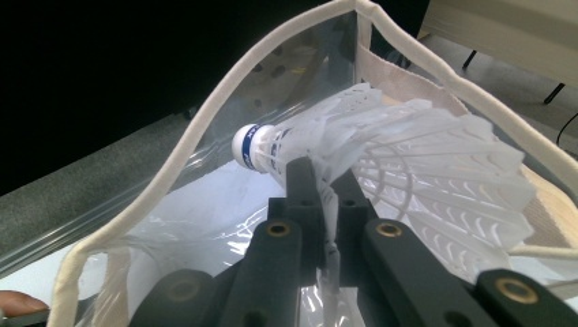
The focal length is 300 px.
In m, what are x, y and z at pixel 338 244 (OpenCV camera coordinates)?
(0.014, 0.022, 0.080)

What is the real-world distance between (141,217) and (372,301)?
93 millimetres

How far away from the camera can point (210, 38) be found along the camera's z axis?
91.7 centimetres

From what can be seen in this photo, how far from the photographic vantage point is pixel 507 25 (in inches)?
46.26

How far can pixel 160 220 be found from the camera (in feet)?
1.118

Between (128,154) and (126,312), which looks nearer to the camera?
(126,312)

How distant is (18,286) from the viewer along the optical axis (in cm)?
29.8

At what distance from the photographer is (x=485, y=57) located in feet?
5.602

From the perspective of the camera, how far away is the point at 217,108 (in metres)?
0.157

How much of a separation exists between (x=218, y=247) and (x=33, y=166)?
108.2 cm

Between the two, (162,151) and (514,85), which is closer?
(162,151)

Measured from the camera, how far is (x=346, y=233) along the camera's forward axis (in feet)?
0.260

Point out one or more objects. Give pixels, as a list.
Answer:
- shuttlecock (421, 157)

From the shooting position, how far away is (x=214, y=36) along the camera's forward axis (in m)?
0.916

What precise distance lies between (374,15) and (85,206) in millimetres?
1327

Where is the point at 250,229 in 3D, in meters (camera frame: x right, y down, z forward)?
(-0.041, 0.072, 0.323)

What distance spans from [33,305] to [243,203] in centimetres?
20.1

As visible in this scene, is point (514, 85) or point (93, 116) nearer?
point (93, 116)
